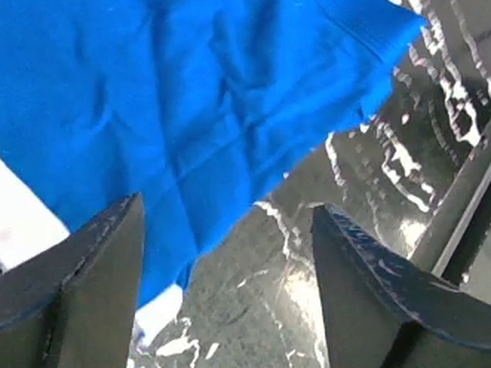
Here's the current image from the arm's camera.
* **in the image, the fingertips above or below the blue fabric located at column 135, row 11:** below
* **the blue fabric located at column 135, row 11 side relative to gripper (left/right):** left
